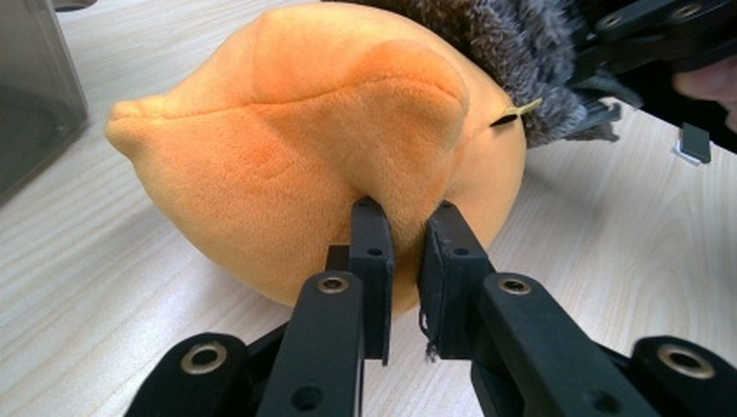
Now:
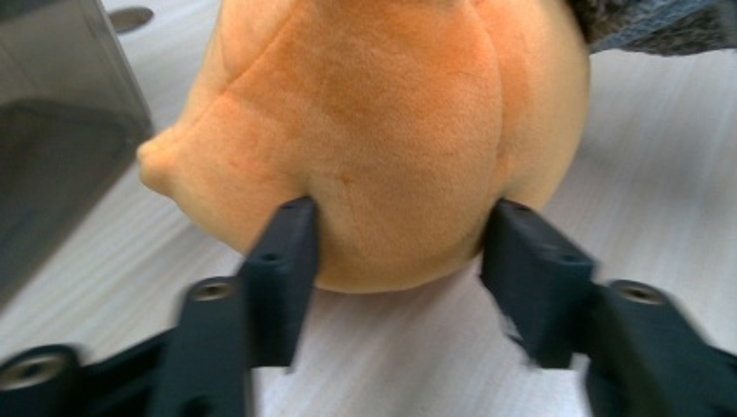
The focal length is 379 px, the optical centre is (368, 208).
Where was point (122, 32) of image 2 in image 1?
[61, 10]
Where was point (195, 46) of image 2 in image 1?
[142, 38]
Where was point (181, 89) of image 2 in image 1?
[124, 81]
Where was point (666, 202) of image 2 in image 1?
[565, 222]
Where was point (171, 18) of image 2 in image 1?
[118, 5]
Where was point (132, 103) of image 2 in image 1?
[70, 90]
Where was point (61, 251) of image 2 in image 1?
out of view
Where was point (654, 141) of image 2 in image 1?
[560, 170]
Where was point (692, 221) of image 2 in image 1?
[583, 239]
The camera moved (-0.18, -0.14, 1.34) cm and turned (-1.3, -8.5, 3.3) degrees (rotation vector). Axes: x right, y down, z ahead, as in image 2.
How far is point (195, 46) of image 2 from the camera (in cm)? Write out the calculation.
Match in image 1: (142, 38)
Lens distortion: small
Corrected for the turn = (142, 38) rotated by (1.3, 8.5, -3.3) degrees = (202, 52)
Disparity in x = 202 − 195 = 7 px, too small to triangulate
Depth ≈ 27.9 cm
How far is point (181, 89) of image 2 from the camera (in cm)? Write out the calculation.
Match in image 1: (124, 81)
Lens distortion: small
Corrected for the turn = (124, 81) rotated by (1.3, 8.5, -3.3) degrees = (189, 94)
Disparity in x = 189 − 181 = 8 px, too small to triangulate
Depth ≈ 24.6 cm
